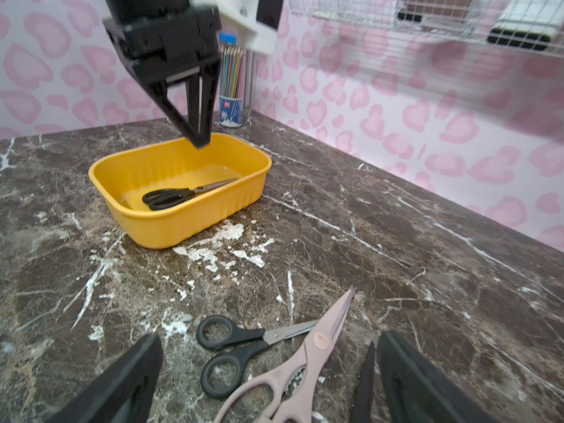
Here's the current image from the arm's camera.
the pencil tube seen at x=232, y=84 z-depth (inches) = 24.0
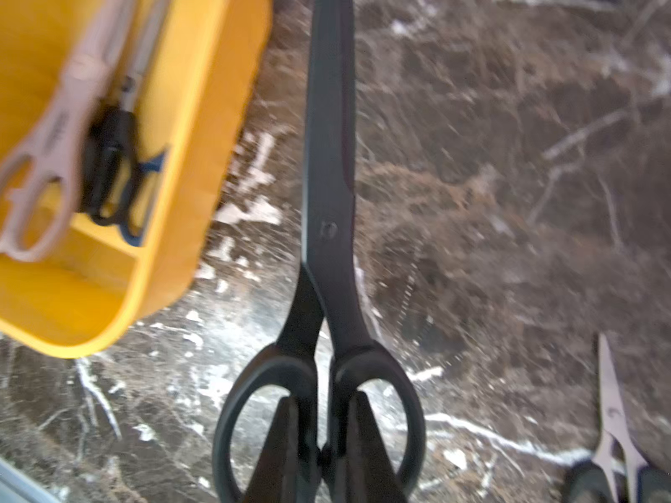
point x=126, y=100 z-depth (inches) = 7.1
